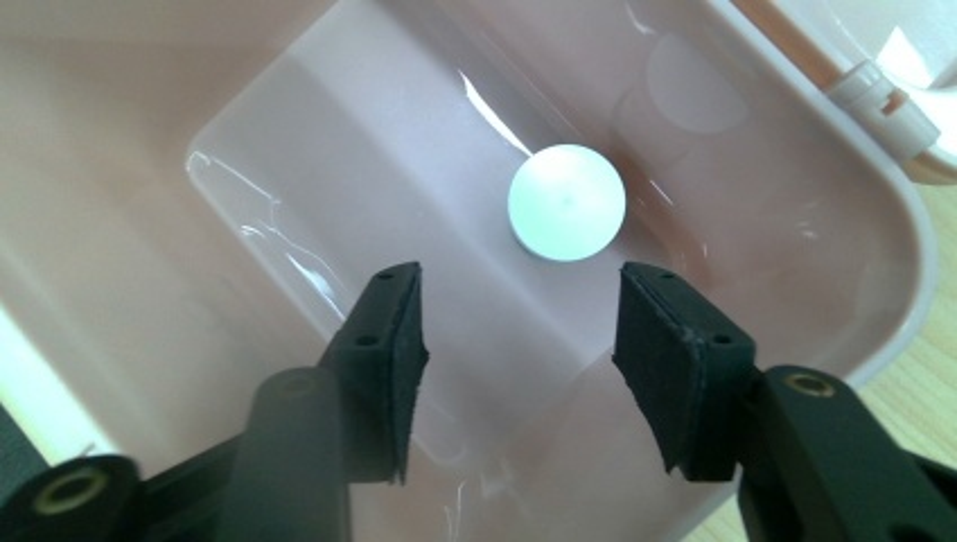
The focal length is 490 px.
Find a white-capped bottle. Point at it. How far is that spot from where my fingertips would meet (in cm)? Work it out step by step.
Where the fingertips would meet: pixel (516, 299), depth ≈ 11.2 cm
White-capped bottle: pixel (567, 204), depth ≈ 16.7 cm
Forward = object depth - fingertip depth = 16.7 - 11.2 = 5.5 cm
Right of the fingertips ≈ 2.2 cm
Down from the fingertips ≈ -2.9 cm
Total distance = √(forward² + right² + down²) = √(5.5² + 2.2² + (-2.9)²) = 6.6 cm
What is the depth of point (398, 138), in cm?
22.6
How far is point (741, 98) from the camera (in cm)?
11.2
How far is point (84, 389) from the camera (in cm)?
10.6
